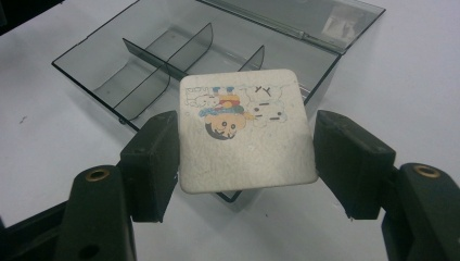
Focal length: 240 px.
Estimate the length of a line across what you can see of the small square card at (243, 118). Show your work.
Actual size ≈ 5.0 cm
Opposite edges: (240, 73), (248, 188)
Apparent size = √((248 - 240)² + (188 - 73)²) = 115 px
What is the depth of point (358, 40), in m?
0.22
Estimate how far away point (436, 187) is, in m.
0.06
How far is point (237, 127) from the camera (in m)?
0.10
